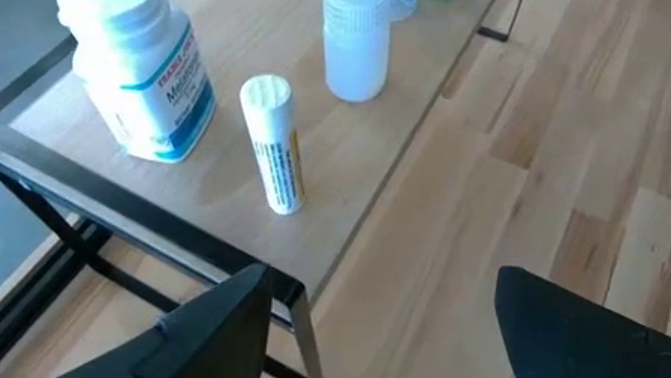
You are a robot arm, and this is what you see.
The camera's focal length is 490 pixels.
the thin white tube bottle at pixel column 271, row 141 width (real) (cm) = 1.7
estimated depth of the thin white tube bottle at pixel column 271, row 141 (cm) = 18.1
